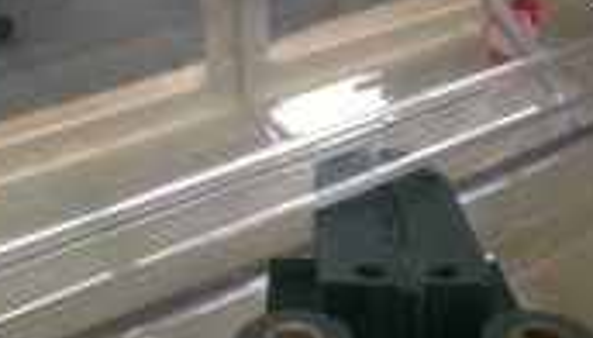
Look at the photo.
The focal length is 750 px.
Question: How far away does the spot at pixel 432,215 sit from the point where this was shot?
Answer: Looks like 9.6 cm.

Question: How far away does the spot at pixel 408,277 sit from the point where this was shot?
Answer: Looks like 8.3 cm.

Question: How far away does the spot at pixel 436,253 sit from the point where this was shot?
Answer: Looks like 8.7 cm.

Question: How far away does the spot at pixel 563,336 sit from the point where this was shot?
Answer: Looks like 7.2 cm.

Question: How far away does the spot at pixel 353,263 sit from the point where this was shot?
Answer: Looks like 8.5 cm.

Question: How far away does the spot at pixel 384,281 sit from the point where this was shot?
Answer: Looks like 8.2 cm.

